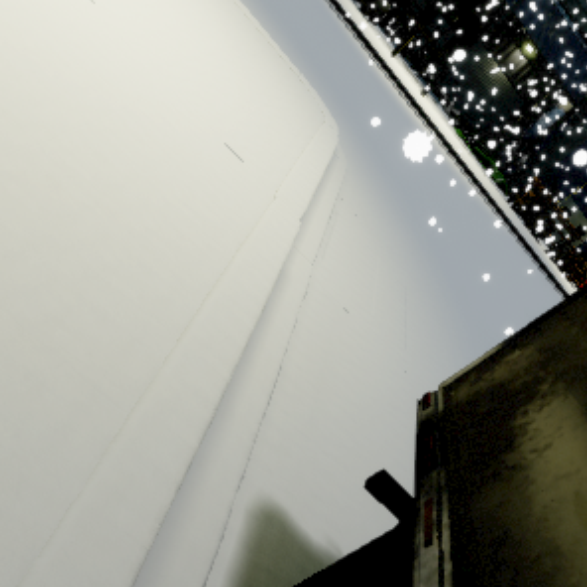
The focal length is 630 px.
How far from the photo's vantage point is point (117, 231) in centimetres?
379

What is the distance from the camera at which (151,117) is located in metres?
5.20

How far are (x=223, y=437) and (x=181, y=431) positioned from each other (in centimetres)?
61

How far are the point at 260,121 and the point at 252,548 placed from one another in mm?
5326

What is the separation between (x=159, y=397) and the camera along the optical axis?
3.03 meters

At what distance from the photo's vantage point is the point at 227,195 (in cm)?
534

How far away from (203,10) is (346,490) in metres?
6.63

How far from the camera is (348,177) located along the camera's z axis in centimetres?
1033

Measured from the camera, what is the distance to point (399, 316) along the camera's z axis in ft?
25.8

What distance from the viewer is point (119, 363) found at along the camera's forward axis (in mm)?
3012

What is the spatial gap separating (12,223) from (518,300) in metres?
15.3

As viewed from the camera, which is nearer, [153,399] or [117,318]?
[153,399]

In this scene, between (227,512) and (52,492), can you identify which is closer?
(52,492)

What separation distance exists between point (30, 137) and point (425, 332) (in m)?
5.66

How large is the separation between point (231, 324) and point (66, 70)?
82.6 inches

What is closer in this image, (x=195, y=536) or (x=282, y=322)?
(x=195, y=536)

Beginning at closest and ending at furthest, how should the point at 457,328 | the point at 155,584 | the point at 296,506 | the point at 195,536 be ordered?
the point at 155,584, the point at 195,536, the point at 296,506, the point at 457,328

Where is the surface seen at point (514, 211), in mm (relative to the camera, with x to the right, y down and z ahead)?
(10687, -3709, 31363)

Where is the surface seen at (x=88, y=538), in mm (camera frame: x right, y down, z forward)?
(-741, 889, 2196)

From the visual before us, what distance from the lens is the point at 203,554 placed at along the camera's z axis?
9.29 ft

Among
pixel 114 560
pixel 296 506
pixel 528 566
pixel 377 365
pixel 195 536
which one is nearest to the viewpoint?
pixel 528 566

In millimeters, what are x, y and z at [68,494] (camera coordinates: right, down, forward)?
(-840, 760, 2302)

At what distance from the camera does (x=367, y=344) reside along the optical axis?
6.42m
